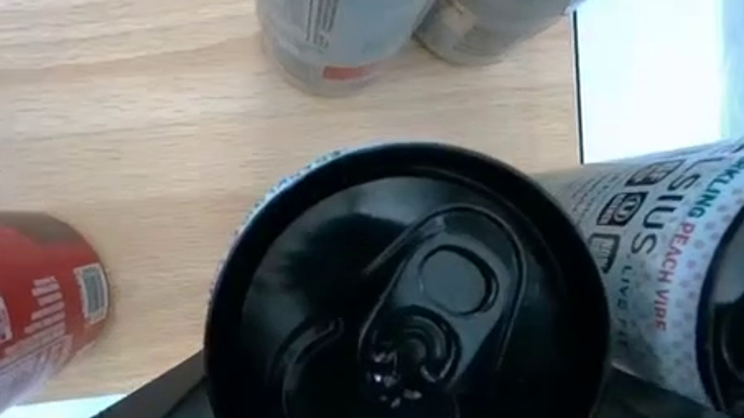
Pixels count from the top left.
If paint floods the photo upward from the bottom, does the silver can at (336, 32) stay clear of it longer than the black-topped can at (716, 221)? yes
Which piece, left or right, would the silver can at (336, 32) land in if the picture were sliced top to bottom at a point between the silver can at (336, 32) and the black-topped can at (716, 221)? left
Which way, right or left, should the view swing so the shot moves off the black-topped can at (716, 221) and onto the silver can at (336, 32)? left
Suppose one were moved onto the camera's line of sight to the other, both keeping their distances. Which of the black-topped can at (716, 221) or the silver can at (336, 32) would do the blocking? the black-topped can
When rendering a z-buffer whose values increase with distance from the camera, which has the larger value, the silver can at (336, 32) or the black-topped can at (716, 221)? the silver can
